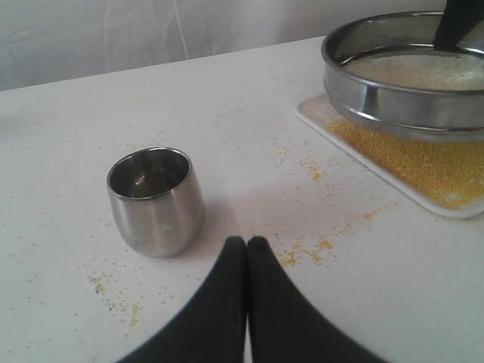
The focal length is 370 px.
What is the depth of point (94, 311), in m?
0.278
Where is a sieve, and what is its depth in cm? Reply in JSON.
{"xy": [408, 102], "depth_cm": 31.6}
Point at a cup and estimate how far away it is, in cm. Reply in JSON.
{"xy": [155, 198], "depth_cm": 26.3}
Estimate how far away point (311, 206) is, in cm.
35.0
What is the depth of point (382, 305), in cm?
26.5
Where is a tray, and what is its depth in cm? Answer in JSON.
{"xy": [370, 155], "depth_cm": 41.2}
